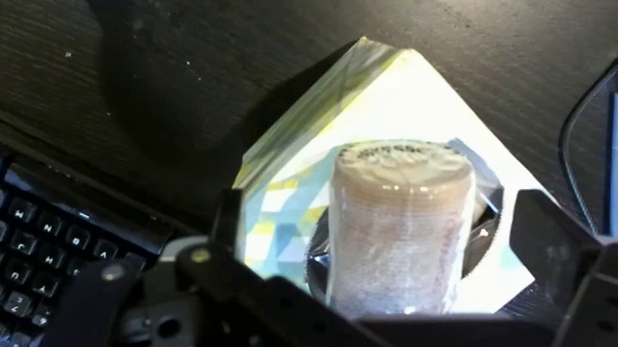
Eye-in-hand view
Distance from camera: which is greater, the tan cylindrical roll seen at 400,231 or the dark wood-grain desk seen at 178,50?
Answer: the dark wood-grain desk
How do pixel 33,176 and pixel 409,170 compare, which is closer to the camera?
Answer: pixel 409,170
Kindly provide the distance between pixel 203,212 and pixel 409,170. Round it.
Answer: 8 in
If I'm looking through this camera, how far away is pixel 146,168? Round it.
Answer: 13 in
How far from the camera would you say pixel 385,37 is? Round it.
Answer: 12 in
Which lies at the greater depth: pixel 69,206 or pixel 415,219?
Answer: pixel 69,206
